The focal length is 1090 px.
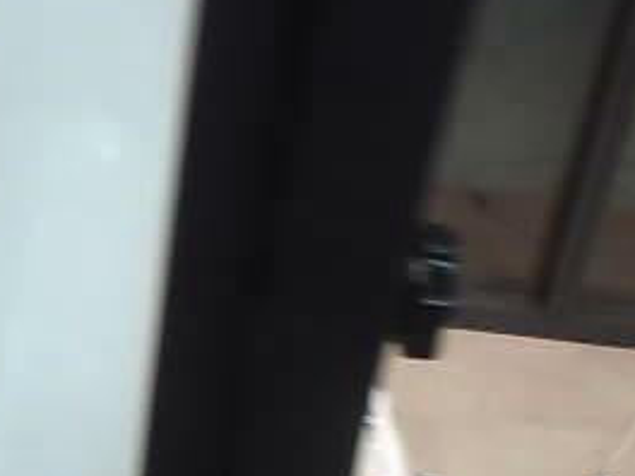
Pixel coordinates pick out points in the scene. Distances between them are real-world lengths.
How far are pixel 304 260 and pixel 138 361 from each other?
0.041 m

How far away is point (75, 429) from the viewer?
0.188 metres

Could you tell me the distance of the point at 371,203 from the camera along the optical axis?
156mm

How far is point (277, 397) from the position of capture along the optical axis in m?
0.170

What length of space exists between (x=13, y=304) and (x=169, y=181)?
0.034m

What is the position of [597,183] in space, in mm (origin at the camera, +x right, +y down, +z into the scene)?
(489, -92, 1949)

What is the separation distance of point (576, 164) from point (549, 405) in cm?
42.1

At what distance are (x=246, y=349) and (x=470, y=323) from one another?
1930mm

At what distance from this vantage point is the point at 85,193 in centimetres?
16.9

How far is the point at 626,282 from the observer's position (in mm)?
2077

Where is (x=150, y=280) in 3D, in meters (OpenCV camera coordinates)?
(-0.027, 0.007, 0.176)

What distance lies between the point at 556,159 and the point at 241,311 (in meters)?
1.839

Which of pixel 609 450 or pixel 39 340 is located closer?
pixel 39 340

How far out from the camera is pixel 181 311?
174mm

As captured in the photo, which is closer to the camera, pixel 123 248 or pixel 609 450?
pixel 123 248

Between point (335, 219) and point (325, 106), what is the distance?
0.055 ft

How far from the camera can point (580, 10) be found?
1.832 meters

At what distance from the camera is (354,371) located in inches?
6.64

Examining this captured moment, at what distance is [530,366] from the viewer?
6.584 ft

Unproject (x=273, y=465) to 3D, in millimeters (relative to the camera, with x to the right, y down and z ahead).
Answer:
(-7, 37, 176)
